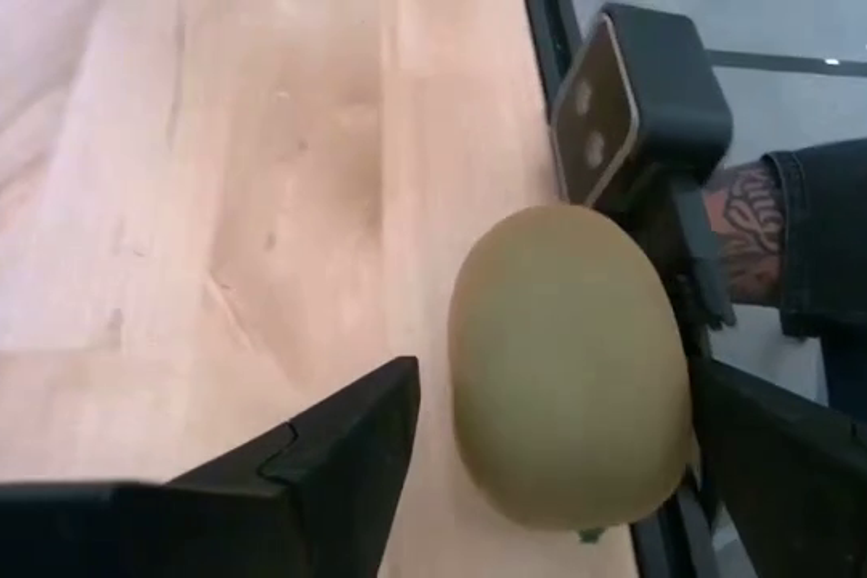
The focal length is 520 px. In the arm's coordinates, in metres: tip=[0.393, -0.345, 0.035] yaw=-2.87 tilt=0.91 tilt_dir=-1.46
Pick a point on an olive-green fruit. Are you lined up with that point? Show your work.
Olive-green fruit: pixel (572, 386)
Spot straight below the gripper: (558, 384)
Gap right in the image ≈ -0.002 m
Gap up in the image ≈ -0.006 m
Image right, in the arm's axes = (cos(yaw), sin(yaw)) = (cos(-2.87), sin(-2.87)) = (-0.963, -0.268)
Image up, in the arm's axes = (-sin(yaw), cos(yaw)) = (0.268, -0.963)
Move = gap right × image right + gap up × image up = -0.002 × (-0.963, -0.268) + (-0.006) × (0.268, -0.963) = (0.000, 0.006) m
Goal = tip + move = (0.393, -0.345) + (0.000, 0.006) = (0.393, -0.339) m
Length of the move = √(0.000² + 0.006²) = 0.006 m
Lined up (within 0.02 m)? 0.006 < 0.02, so yes
